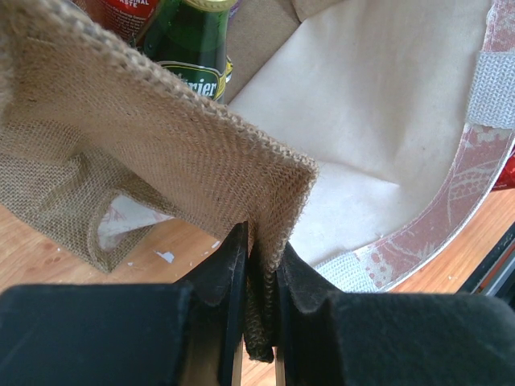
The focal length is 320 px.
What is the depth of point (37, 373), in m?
0.029
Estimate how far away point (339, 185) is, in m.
0.219
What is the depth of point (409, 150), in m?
0.209
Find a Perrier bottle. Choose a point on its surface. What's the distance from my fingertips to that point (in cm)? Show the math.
Where the fingertips would meet: at (260, 234), depth ≈ 14.9 cm
Perrier bottle: at (187, 31), depth ≈ 13.5 cm
Forward = object depth - fingertip depth = 13.5 - 14.9 = -1.4 cm
Right of the fingertips ≈ -3.2 cm
Down from the fingertips ≈ -9.0 cm
Total distance = √(forward² + right² + down²) = √((-1.4)² + (-3.2)² + (-9.0)²) = 9.7 cm
